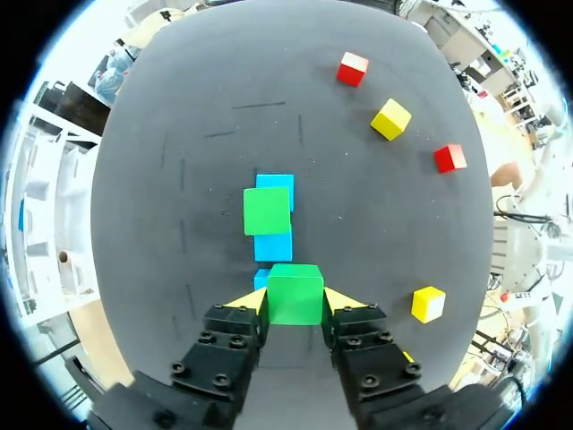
spatial distance the surface at (175, 181) to the placed green cube located at (267, 210) = 5.3 inches
spatial distance the surface at (356, 207) to the surface at (434, 268) = 5.2 inches
spatial distance the surface at (336, 175) to the surface at (353, 136) = 2.0 inches
spatial distance the surface at (271, 179) to the surface at (295, 111) = 3.7 inches
the placed green cube located at (267, 210) depth (from camera) = 4.7 inches
farther one between the surface at (434, 268) and the surface at (271, 179) = the surface at (434, 268)
